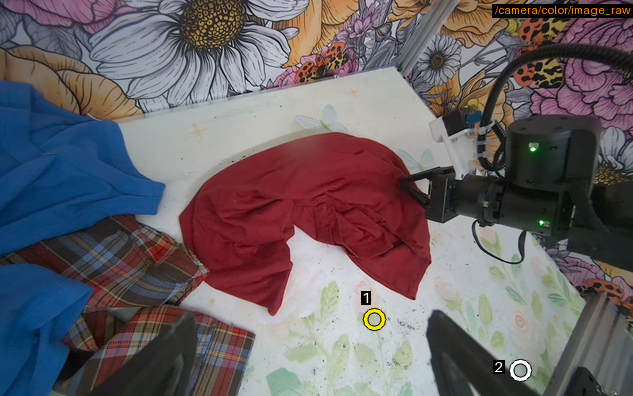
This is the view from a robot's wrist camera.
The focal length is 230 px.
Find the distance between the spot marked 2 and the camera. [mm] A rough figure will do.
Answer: 414
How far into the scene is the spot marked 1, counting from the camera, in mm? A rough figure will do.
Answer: 375
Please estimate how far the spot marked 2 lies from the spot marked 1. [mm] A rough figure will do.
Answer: 279
